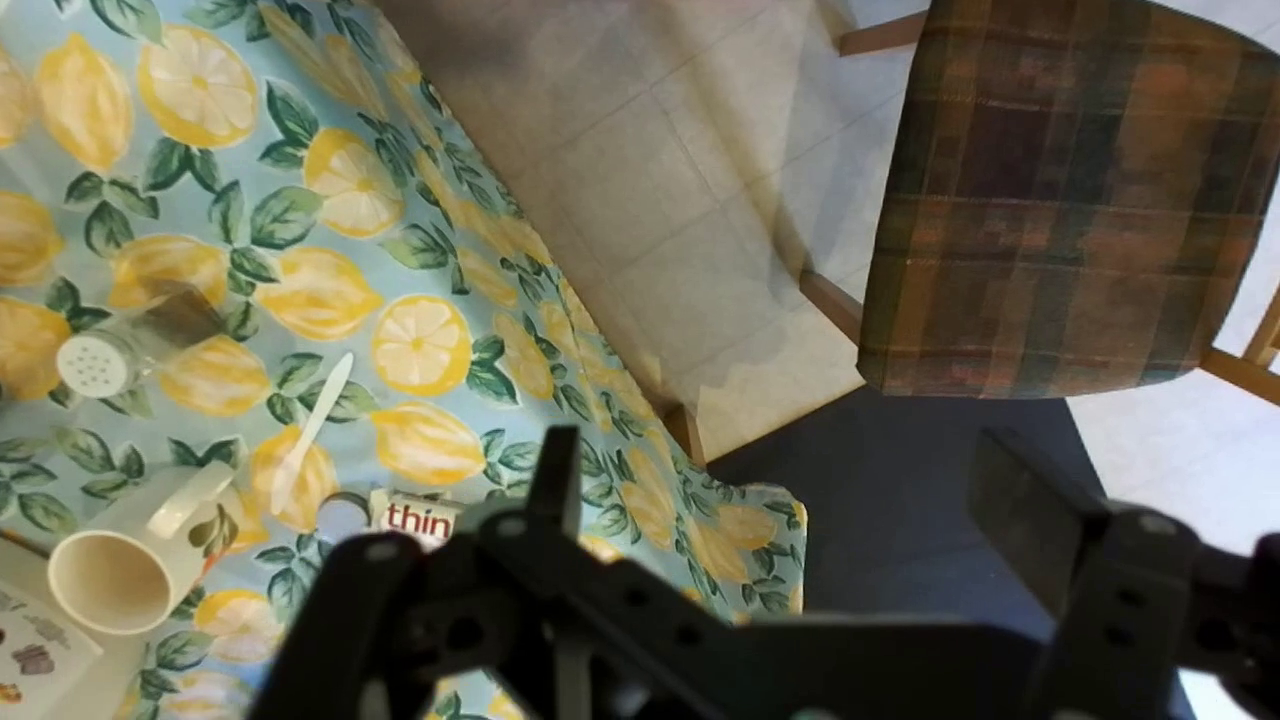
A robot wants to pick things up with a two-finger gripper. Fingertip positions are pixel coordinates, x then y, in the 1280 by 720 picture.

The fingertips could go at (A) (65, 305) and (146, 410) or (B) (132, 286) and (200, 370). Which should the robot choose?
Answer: A

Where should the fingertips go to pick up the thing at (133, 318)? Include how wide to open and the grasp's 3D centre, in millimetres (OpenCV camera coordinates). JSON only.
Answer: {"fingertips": [[92, 307], [156, 391]], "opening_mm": 63, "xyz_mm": [-327, -7, 464]}

